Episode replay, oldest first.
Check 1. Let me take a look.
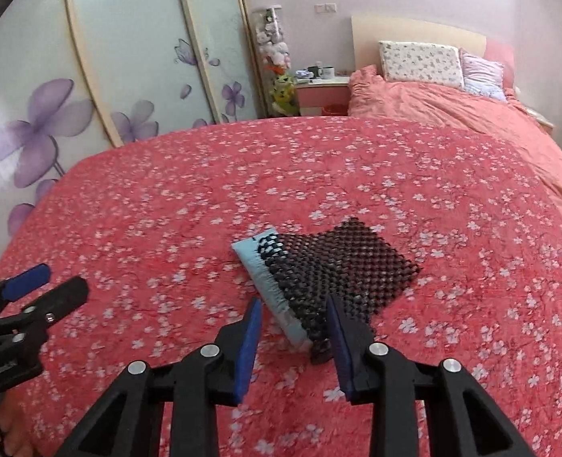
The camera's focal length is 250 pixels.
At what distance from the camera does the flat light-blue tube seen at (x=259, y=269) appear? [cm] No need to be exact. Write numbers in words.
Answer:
seventeen centimetres
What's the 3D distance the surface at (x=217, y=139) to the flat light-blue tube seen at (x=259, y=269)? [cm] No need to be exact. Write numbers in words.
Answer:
thirty centimetres
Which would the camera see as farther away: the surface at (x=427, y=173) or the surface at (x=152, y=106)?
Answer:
the surface at (x=152, y=106)
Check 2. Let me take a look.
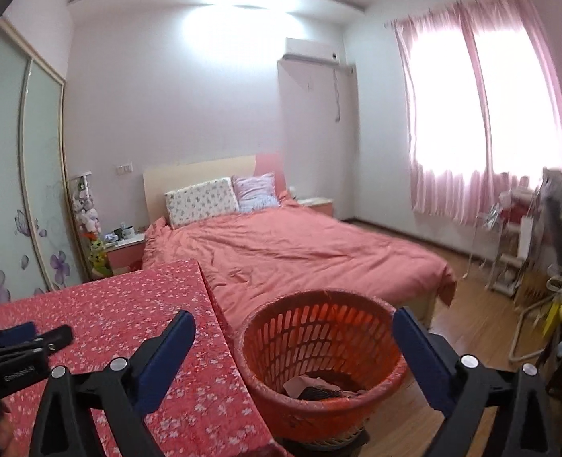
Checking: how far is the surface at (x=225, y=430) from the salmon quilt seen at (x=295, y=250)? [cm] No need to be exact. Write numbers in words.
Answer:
one hundred nineteen centimetres
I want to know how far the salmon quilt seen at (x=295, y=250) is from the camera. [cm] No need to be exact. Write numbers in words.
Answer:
one hundred thirty-seven centimetres
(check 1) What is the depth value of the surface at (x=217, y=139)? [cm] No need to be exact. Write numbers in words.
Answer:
thirty-nine centimetres
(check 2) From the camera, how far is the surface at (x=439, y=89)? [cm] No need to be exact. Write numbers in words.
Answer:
one hundred seventy-five centimetres
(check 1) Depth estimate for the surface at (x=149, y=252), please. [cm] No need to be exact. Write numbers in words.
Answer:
twenty-two centimetres
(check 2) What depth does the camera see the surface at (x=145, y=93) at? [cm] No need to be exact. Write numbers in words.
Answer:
one hundred ninety-five centimetres
